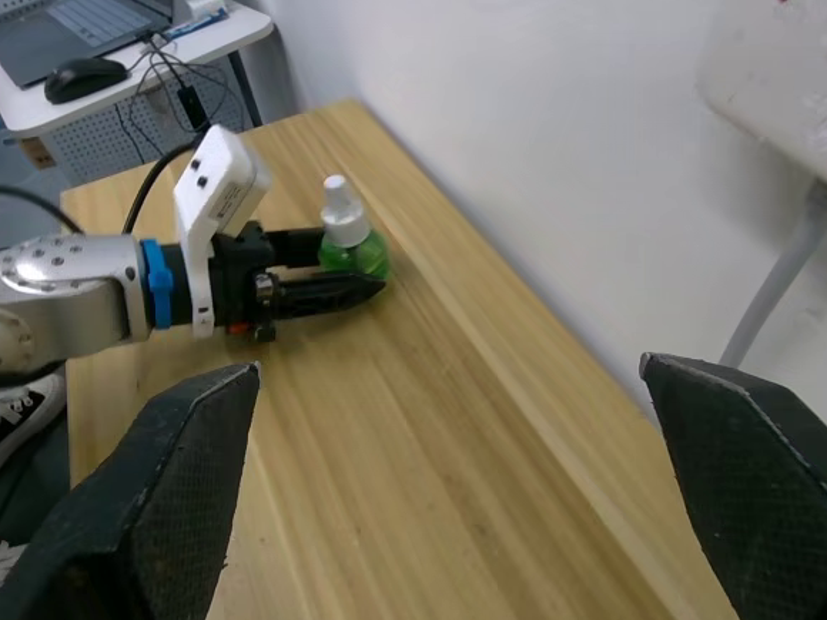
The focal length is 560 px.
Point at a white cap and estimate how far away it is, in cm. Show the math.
Location: (347, 227)
Endpoints: (327, 179), (354, 246)
Span in the image = √((354 - 327)² + (246 - 179)²) = 72 px
Physical span ≈ 4.6 cm
Distance from the camera = focal length · physical span / span in the image = 560 · 4.6 / 72 = 35.8 cm
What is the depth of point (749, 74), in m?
0.144
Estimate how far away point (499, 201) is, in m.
0.412
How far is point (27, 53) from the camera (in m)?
0.855
